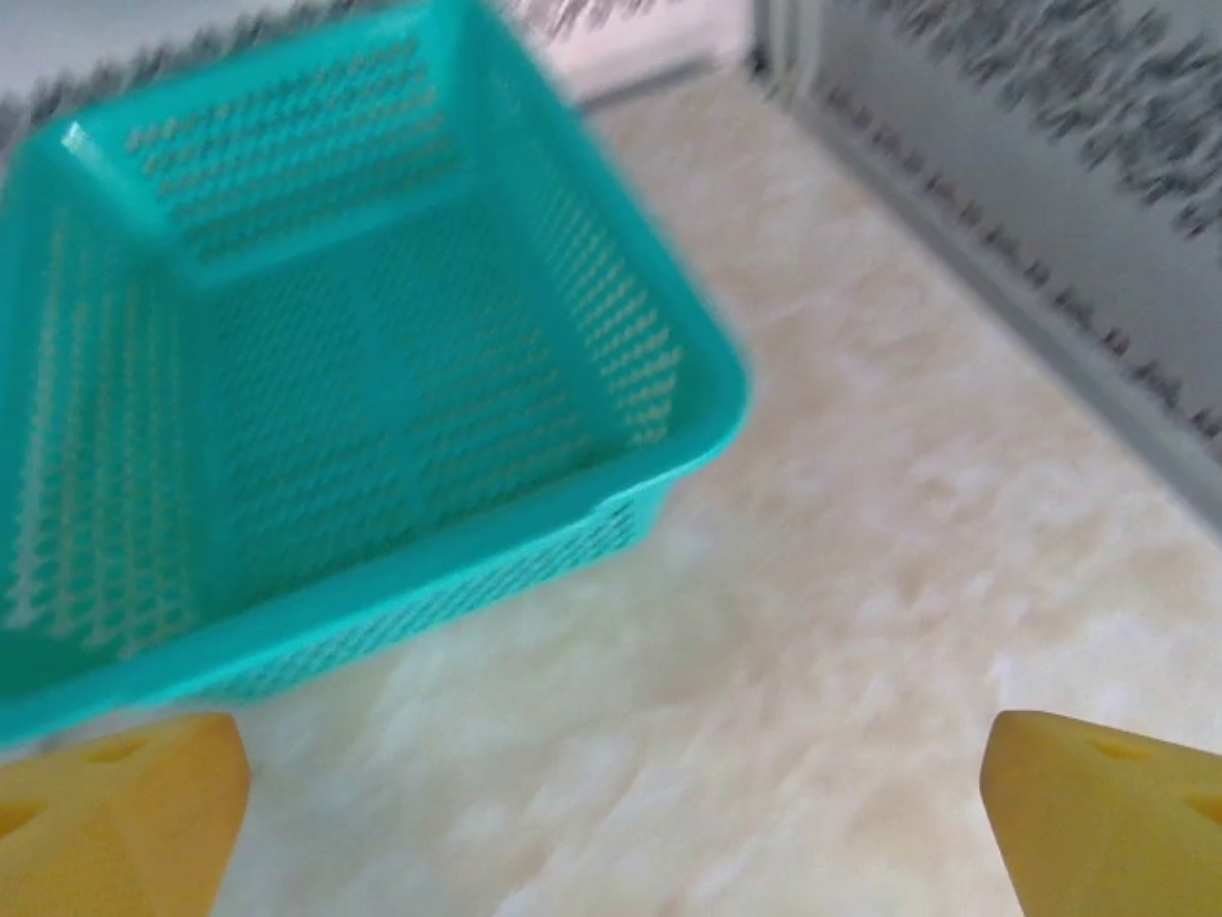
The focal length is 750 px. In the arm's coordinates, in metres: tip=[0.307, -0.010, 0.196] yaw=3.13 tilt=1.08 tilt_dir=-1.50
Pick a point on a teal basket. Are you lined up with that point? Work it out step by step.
Teal basket: pixel (363, 363)
Spot straight below the gripper: (704, 905)
Error right in the picture ≈ -0.158 m
Error up in the picture ≈ 0.248 m
Picture right, in the arm's axes = (cos(yaw), sin(yaw)) = (cos(3.13), sin(3.13)) = (-1.000, 0.012)
Picture up, in the arm's axes = (-sin(yaw), cos(yaw)) = (-0.012, -1.000)
Move = error right · picture right + error up · picture up = -0.158 · (-1.000, 0.012) + 0.248 · (-0.012, -1.000) = (0.155, -0.250) m
Goal = tip + move = (0.307, -0.010) + (0.155, -0.250) = (0.462, -0.260) m
Distance to move = √(0.155² + (-0.250)²) = 0.294 m
Lined up (within 0.02 m)? 0.294 ≥ 0.02, so no
